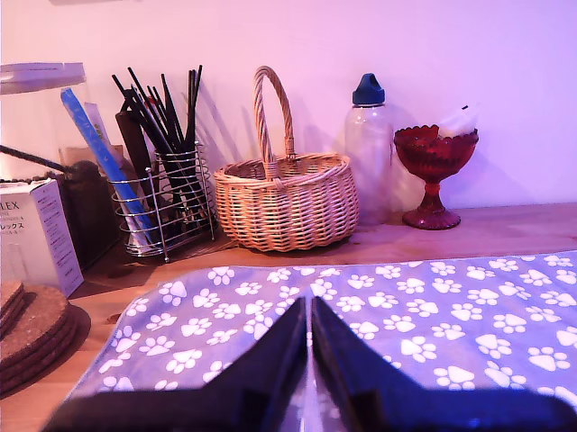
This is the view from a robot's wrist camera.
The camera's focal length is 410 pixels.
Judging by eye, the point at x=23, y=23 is sixty-five centimetres from the camera.
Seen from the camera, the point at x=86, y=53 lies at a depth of sixty-six centimetres.
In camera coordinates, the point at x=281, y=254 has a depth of sixty centimetres.
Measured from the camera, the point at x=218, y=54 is sixty-five centimetres away.
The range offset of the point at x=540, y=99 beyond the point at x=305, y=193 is eleven centimetres.
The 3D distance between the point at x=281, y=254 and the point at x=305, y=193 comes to eleven centimetres.
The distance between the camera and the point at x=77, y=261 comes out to fifty-seven centimetres.
